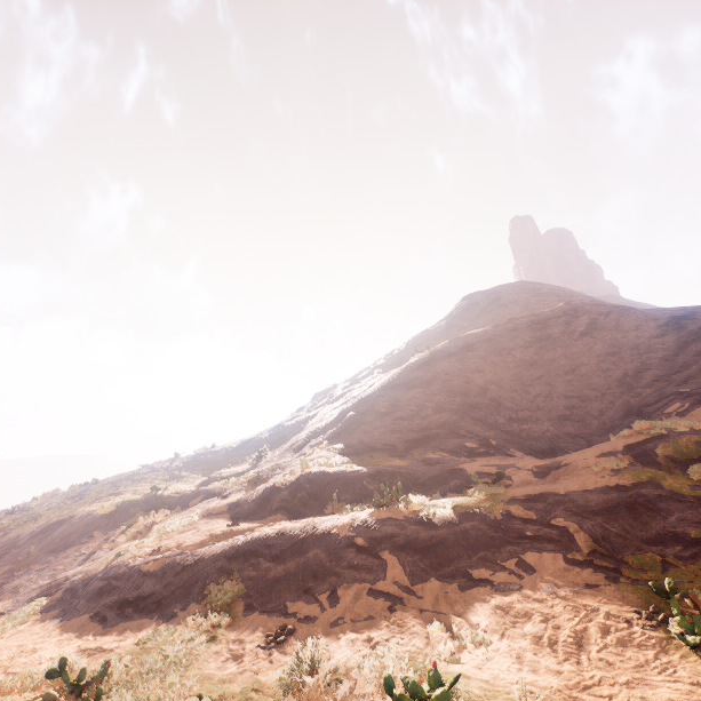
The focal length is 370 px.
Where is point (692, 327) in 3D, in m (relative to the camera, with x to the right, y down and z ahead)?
(12.97, -0.82, 13.75)

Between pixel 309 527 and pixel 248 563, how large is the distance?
1395mm

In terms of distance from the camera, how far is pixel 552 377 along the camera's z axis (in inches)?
583

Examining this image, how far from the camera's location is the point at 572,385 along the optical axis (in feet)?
46.8

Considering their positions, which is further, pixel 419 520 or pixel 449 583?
pixel 419 520

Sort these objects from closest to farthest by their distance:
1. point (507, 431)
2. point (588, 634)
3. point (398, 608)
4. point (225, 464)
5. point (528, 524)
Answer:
point (588, 634)
point (398, 608)
point (528, 524)
point (507, 431)
point (225, 464)

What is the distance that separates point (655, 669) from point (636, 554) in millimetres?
2126

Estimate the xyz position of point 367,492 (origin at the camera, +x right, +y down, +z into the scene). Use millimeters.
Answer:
(482, 3991, 10135)

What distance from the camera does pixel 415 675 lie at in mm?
3888

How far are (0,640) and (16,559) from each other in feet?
28.2

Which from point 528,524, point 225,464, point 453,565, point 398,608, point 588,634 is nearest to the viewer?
point 588,634

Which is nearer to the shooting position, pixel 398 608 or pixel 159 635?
pixel 398 608

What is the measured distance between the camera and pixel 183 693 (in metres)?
4.36

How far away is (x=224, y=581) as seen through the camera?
738 cm

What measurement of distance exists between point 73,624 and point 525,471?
1079 centimetres

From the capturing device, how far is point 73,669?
553 centimetres

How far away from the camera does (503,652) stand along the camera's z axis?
3.94 meters

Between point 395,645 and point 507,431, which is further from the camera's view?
point 507,431

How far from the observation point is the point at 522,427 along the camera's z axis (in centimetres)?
1311

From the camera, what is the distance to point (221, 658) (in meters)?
5.00

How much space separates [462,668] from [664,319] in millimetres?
16899

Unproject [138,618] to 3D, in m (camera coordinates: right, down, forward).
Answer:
(-4.26, 5.41, 7.31)

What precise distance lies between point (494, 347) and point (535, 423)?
485cm
